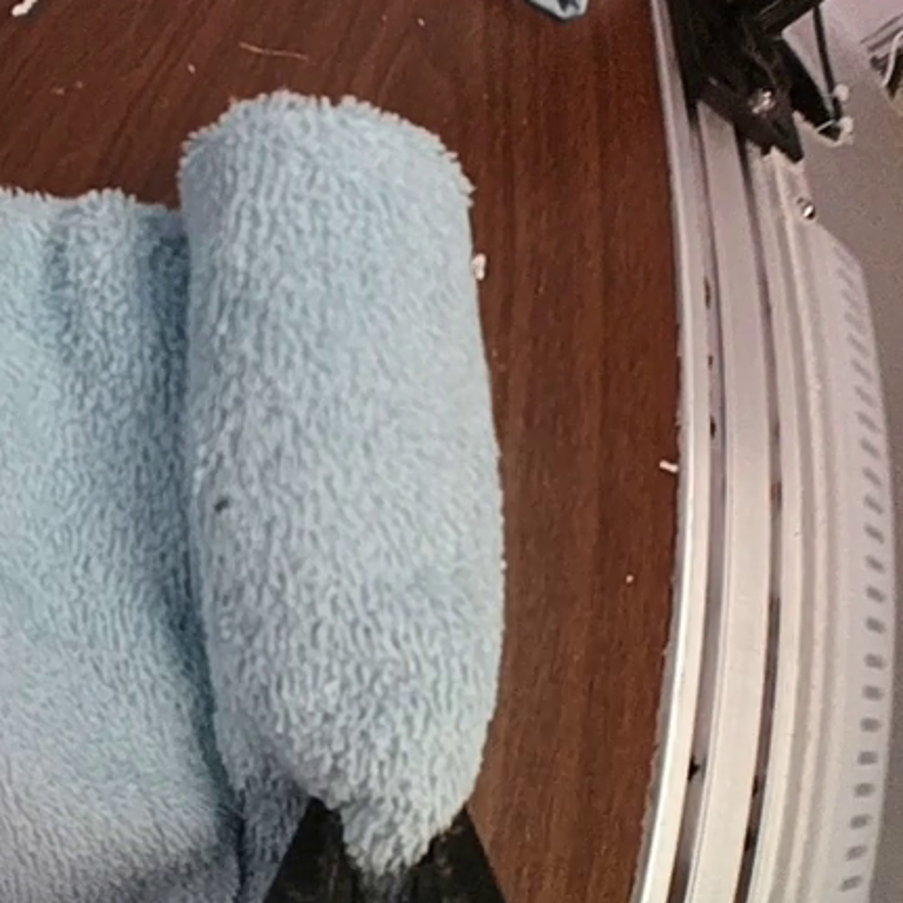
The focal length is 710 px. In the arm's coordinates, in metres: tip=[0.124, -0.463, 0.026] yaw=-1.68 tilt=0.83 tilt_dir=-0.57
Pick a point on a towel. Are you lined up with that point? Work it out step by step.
Towel: at (95, 514)
Going straight down, the gripper lands at: (333, 803)
Offset right in the image ≈ -0.042 m
Offset up in the image ≈ 0.044 m
Image right, in the arm's axes = (cos(yaw), sin(yaw)) = (cos(-1.68), sin(-1.68)) = (-0.109, -0.994)
Image up, in the arm's axes = (-sin(yaw), cos(yaw)) = (0.994, -0.109)
Move = offset right × image right + offset up × image up = -0.042 × (-0.109, -0.994) + 0.044 × (0.994, -0.109) = (0.048, 0.037) m
Target = tip + move = (0.124, -0.463) + (0.048, 0.037) = (0.172, -0.426) m
Length of the move = √(0.048² + 0.037²) = 0.061 m
Lined up (within 0.02 m)? 0.061 ≥ 0.02, so no
